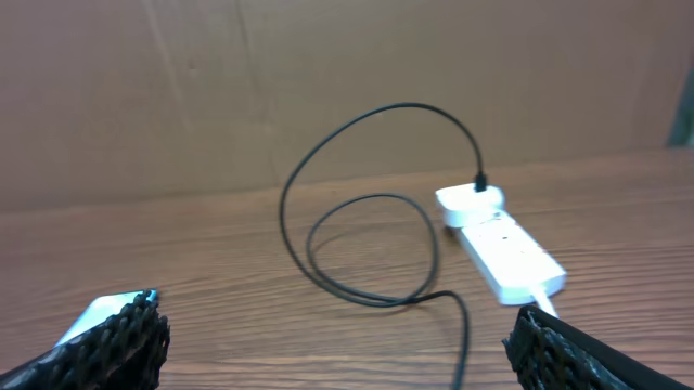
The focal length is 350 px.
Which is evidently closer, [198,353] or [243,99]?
[198,353]

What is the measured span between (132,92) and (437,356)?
0.618 m

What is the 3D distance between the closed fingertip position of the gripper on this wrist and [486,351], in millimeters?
244

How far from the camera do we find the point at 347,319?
0.338 meters

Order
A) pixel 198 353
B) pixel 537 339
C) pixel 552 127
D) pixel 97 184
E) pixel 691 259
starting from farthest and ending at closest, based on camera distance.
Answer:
pixel 97 184 > pixel 552 127 > pixel 691 259 > pixel 198 353 > pixel 537 339

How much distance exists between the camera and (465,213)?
39.8 cm

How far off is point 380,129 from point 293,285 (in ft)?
1.040

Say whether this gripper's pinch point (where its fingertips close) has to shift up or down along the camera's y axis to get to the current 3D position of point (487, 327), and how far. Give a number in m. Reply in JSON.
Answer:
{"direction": "down", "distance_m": 0.084}

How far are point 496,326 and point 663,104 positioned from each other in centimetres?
51.1

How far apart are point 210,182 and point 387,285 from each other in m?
0.432

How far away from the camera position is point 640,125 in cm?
56.5

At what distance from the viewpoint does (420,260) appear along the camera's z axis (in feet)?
1.326

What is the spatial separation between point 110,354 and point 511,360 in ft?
0.324

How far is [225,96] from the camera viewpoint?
1.937 ft

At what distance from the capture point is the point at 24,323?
39.5 cm

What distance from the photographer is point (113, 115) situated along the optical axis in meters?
0.618

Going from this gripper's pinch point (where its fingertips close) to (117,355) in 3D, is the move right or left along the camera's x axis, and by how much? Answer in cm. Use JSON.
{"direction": "left", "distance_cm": 4.7}

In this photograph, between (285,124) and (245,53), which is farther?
(285,124)

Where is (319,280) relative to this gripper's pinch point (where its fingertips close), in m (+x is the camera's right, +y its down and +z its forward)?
(-0.027, 0.063, 0.301)

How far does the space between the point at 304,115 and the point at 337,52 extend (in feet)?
0.380

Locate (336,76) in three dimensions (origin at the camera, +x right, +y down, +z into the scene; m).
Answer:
(-0.012, -0.188, 0.564)

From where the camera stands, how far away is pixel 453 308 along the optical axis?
1.093ft

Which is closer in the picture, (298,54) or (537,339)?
(537,339)

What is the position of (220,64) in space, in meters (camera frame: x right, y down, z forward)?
(-0.199, -0.209, 0.567)

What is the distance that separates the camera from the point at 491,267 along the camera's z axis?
0.342 m

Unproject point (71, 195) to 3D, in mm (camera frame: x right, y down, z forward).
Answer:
(-548, 5, 699)

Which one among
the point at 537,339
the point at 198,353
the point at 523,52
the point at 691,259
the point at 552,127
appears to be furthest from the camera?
the point at 552,127
